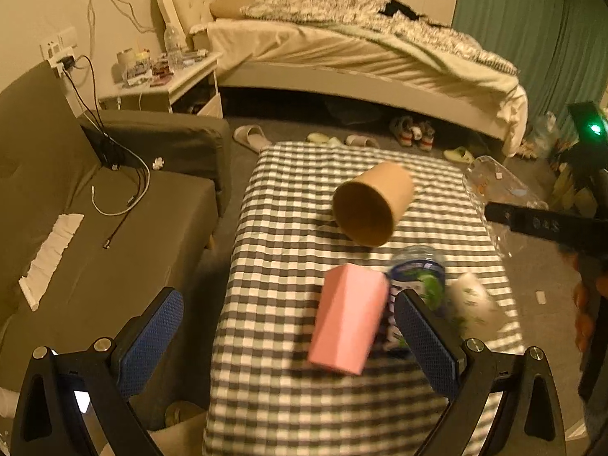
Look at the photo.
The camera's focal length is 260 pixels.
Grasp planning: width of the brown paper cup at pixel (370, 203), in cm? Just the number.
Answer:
7.7
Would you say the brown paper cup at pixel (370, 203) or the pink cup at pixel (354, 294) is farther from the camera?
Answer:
brown paper cup
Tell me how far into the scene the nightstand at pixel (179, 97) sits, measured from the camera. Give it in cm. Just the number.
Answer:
89.7
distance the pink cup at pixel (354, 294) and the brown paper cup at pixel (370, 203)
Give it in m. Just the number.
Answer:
0.142
